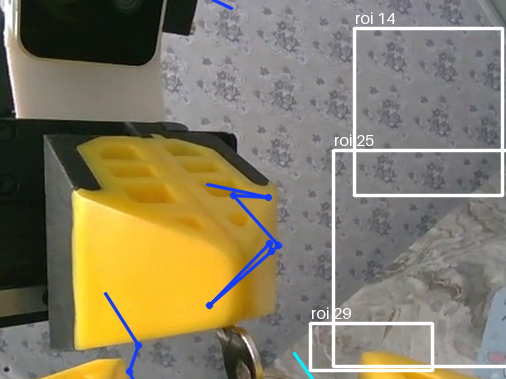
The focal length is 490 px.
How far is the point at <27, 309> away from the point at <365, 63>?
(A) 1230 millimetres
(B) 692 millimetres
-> B
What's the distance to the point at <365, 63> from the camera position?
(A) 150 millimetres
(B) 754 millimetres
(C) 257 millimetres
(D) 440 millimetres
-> B
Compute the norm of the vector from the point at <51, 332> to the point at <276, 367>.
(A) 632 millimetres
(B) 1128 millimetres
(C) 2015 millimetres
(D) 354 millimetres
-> A
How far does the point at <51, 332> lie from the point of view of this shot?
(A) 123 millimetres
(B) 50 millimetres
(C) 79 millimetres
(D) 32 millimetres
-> A
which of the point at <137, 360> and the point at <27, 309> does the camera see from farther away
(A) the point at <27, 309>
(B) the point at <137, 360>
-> B
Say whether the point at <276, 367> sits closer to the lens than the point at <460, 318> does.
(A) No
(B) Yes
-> A
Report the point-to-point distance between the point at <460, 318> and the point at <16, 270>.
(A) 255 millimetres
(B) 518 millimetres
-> B
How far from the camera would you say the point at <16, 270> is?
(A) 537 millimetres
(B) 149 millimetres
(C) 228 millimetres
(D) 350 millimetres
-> B
